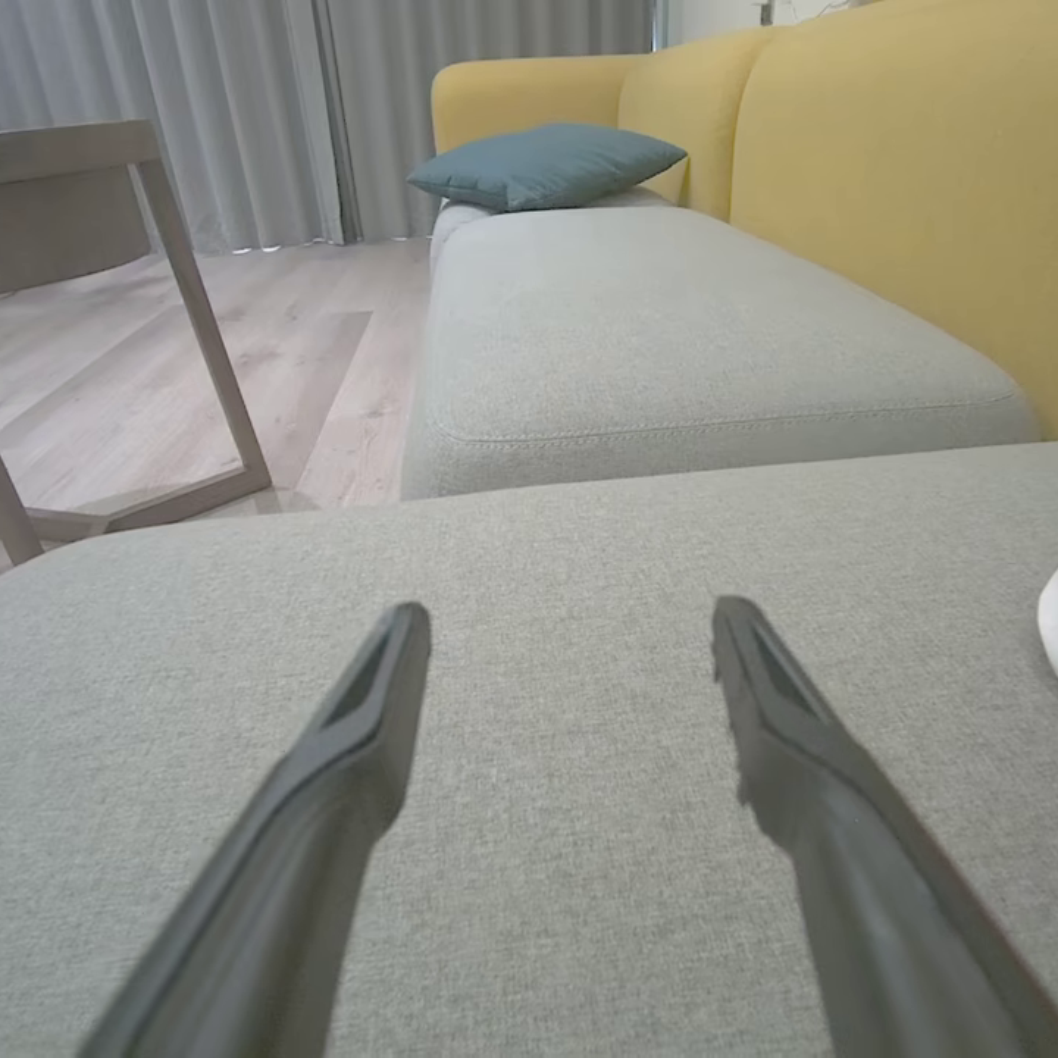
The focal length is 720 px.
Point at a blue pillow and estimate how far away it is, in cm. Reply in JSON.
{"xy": [550, 166], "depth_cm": 152.6}
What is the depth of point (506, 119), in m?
2.471
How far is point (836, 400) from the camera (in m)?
0.601
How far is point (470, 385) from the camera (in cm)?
64.4
